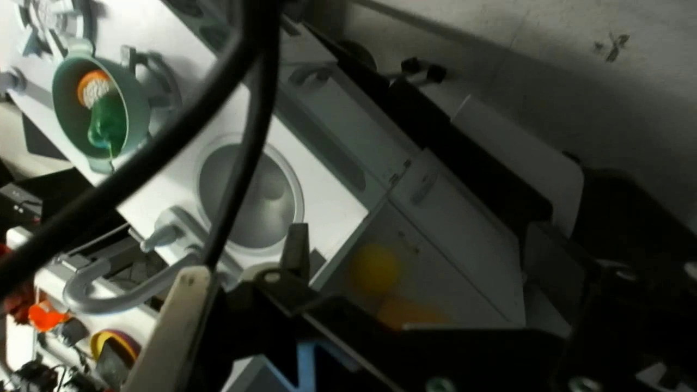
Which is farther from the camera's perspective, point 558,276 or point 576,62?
point 576,62

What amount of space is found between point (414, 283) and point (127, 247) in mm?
1382

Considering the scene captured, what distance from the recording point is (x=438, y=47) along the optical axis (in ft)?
3.921

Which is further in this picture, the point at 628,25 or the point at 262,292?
the point at 628,25

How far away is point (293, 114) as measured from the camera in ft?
1.590

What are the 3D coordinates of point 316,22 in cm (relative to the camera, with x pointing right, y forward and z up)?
(-10.3, 129.3, 56.4)

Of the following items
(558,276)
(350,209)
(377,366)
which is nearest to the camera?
(377,366)

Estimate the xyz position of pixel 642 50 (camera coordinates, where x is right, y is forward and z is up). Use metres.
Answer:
(0.766, 1.040, 0.378)

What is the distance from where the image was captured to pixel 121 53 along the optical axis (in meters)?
0.480

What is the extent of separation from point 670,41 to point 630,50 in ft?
0.276

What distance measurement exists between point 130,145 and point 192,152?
8.0 cm

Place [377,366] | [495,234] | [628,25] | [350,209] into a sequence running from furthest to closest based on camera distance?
[628,25] > [495,234] > [350,209] > [377,366]

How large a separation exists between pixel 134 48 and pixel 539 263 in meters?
0.500

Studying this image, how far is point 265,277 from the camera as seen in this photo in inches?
4.46

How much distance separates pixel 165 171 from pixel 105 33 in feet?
0.616

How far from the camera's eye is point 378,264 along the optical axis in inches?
21.17

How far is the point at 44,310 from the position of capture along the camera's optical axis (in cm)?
112.4

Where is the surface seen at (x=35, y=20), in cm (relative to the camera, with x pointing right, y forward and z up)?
(-41.2, 52.7, 23.1)

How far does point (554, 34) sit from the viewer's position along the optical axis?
3.584 ft

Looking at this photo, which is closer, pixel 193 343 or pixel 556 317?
pixel 193 343

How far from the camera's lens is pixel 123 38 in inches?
19.82

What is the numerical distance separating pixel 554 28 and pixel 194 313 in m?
1.257

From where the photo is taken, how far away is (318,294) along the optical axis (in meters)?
0.100
